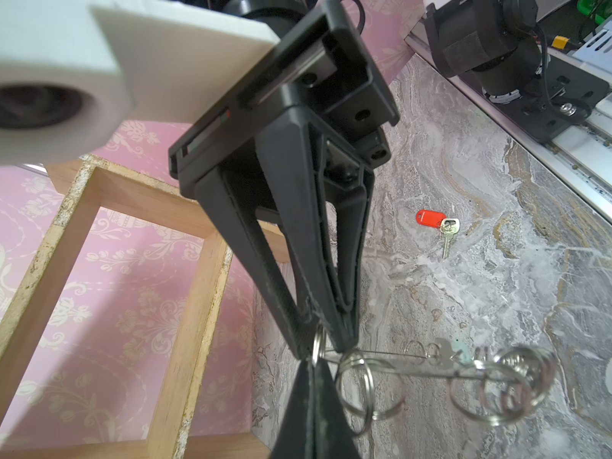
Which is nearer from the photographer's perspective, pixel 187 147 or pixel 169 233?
pixel 187 147

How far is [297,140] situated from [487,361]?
1.006 ft

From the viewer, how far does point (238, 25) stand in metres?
0.084

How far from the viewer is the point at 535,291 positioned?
0.841 feet

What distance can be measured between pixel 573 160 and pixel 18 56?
0.399 metres

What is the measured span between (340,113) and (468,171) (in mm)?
325

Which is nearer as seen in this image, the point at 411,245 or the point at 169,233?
the point at 411,245

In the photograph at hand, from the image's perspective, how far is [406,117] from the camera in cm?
48.7

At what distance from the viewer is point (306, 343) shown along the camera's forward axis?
105 millimetres

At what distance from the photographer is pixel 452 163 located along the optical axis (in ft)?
1.233

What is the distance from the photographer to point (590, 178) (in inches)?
9.74

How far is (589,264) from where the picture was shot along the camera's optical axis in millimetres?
230

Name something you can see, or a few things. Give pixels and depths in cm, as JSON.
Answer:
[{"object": "keys", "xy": [433, 220], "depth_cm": 37.1}]

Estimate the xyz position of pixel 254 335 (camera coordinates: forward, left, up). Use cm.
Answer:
(73.0, 14.2, -27.5)

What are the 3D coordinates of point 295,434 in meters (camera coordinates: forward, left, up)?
(0.063, 0.003, -0.046)

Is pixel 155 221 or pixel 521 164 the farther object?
pixel 155 221

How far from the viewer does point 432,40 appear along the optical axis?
284 millimetres

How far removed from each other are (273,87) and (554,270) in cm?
31.5
